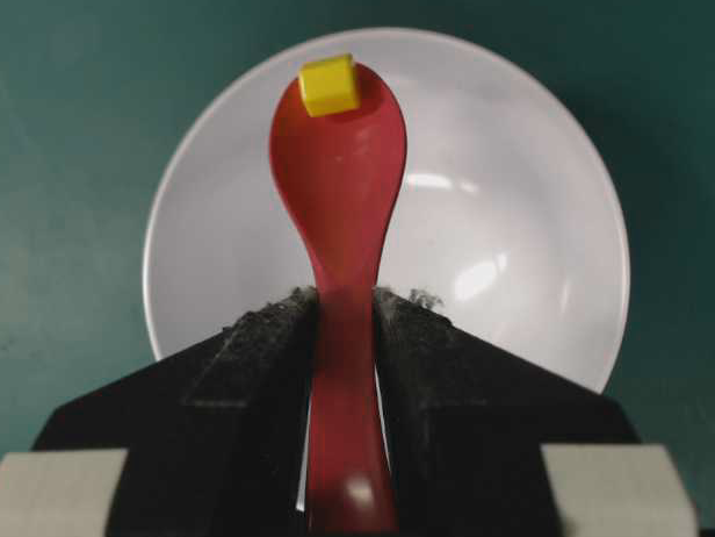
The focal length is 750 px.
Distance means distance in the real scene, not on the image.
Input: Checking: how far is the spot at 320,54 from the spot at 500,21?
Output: My estimate is 8.6 cm.
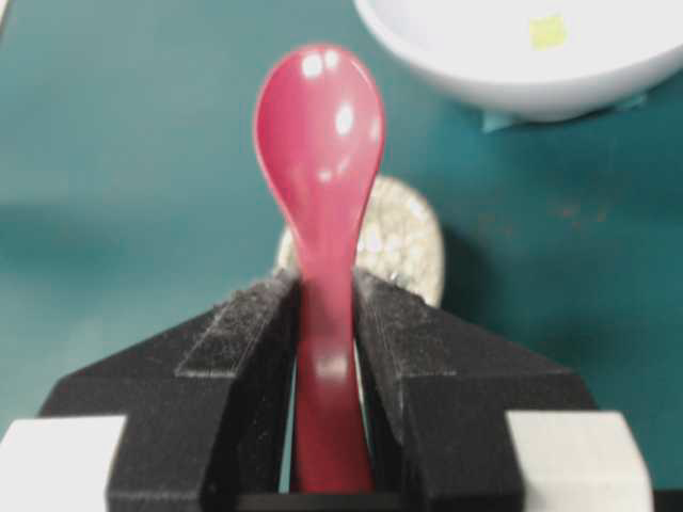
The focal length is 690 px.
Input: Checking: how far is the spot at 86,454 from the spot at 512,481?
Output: My estimate is 4.5 cm.
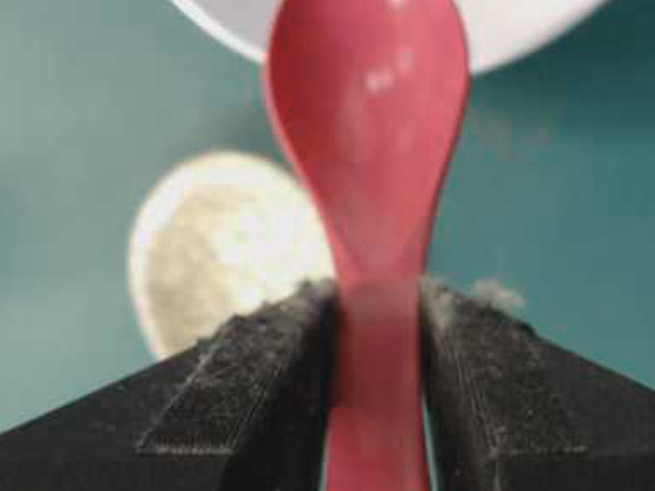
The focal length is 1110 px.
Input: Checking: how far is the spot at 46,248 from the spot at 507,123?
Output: My estimate is 15.1 cm.
